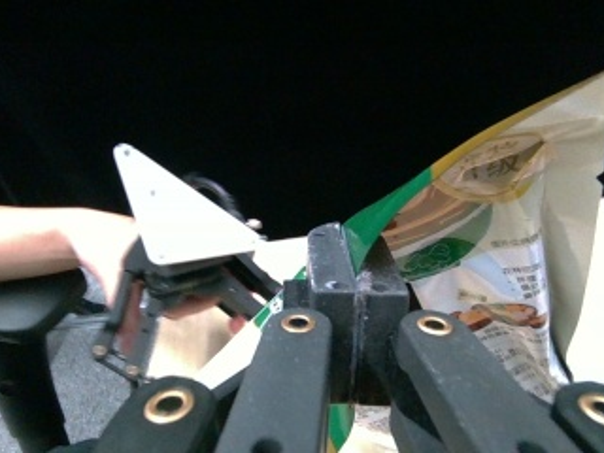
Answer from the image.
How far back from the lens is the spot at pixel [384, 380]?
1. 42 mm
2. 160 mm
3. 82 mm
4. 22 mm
3
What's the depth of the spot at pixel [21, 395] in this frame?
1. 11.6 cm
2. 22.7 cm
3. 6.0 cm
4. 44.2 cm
4
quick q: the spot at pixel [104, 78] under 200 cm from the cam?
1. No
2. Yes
2
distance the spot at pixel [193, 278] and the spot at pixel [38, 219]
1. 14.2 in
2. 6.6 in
2
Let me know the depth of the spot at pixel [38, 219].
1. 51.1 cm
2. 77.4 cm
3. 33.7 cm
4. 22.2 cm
3
